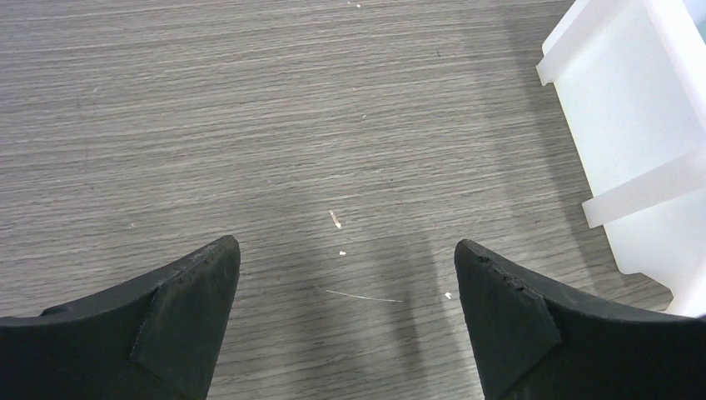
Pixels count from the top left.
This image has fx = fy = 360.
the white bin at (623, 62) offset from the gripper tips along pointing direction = 2.9 in
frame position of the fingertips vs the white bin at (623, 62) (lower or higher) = lower
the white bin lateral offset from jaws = right by 5.0 in
